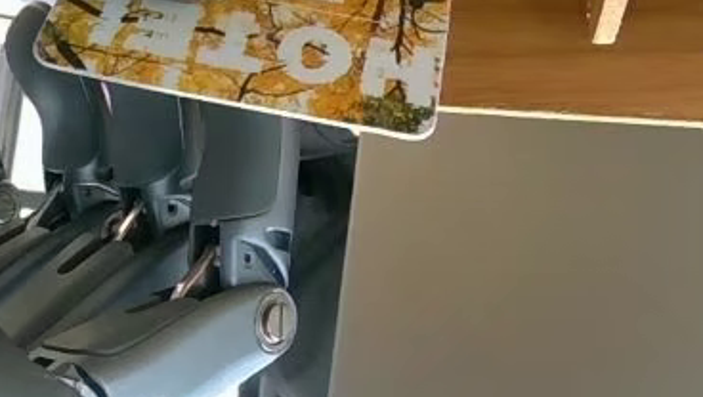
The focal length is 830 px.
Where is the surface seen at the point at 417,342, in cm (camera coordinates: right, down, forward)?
(2.2, 5.0, 30.1)

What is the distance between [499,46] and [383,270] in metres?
0.17

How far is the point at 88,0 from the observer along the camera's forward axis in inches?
4.79

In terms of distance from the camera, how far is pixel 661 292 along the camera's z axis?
1.013 ft

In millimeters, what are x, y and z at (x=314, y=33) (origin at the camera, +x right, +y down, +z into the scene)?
(-6, -24, 119)

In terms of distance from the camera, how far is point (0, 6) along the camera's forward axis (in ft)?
1.76

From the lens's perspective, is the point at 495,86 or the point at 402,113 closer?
the point at 402,113

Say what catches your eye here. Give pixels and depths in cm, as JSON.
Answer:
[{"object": "room key card", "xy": [276, 44], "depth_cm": 11.8}]

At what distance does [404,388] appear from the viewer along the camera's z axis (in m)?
0.29

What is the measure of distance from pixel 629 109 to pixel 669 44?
0.049 feet

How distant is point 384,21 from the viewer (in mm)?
121

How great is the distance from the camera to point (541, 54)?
16.0cm

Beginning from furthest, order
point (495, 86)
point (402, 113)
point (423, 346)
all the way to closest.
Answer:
point (423, 346) → point (495, 86) → point (402, 113)

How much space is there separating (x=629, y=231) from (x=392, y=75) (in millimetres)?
227

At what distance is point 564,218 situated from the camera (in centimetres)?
32.4

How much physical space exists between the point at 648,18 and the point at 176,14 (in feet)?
0.30

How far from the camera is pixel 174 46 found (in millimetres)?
117
